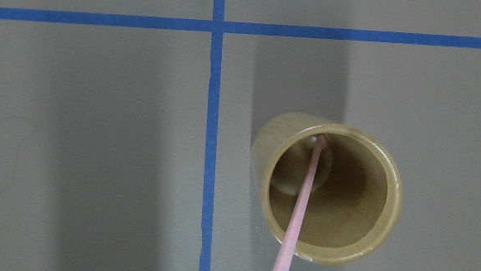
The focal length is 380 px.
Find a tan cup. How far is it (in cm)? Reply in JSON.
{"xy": [331, 189], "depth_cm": 31.8}
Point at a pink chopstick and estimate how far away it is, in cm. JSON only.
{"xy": [291, 235], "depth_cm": 21.3}
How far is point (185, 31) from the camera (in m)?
0.336
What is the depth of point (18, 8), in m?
0.326
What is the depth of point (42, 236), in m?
0.335
